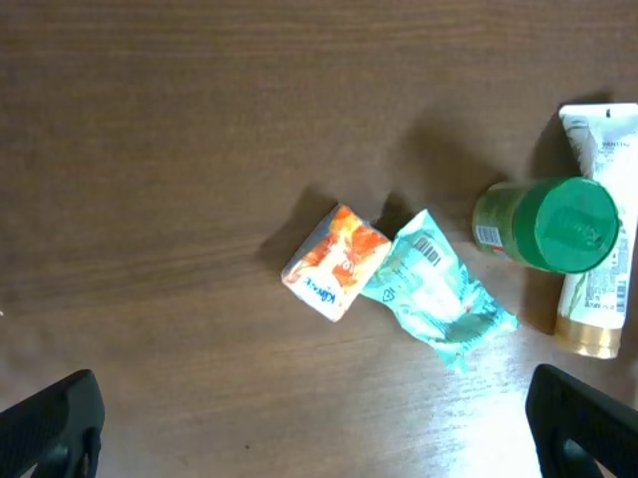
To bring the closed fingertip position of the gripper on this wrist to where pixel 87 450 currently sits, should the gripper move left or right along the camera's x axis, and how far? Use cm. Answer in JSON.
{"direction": "left", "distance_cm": 4.8}

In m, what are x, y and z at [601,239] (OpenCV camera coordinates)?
(0.195, 0.000, 0.297)

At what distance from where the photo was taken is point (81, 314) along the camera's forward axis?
1.045ft

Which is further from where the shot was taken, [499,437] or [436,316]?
[499,437]

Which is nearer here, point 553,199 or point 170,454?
point 553,199

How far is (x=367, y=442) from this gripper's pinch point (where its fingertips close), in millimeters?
311

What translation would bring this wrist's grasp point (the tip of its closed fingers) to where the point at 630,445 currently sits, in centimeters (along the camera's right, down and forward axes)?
(5.0, -0.2, -2.9)

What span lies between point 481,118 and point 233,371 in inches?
11.51

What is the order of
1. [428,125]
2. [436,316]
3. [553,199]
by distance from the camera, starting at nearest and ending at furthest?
[553,199] < [436,316] < [428,125]

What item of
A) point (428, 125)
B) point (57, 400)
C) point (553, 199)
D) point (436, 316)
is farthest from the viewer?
point (428, 125)

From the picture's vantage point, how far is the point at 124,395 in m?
0.33

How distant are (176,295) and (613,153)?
367mm

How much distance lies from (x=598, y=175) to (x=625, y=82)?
11.0 cm

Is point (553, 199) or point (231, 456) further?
point (231, 456)

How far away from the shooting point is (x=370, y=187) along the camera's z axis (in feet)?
1.15

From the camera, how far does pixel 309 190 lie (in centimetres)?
34.2

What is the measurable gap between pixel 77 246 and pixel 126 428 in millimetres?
145

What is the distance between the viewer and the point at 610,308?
343 mm

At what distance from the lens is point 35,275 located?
0.31 m

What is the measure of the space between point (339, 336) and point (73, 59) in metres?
0.29

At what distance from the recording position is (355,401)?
363 millimetres

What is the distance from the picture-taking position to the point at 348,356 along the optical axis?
0.36 meters

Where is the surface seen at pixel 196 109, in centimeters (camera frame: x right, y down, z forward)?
(-9.2, -9.7, 32.2)

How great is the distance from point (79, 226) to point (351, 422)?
0.27 meters

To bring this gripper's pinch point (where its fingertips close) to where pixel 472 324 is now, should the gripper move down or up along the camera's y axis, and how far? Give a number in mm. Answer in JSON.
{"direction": "down", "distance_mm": 33}

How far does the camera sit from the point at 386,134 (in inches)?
13.76

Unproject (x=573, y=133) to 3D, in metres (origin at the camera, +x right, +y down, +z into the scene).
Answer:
(0.216, -0.090, 0.365)
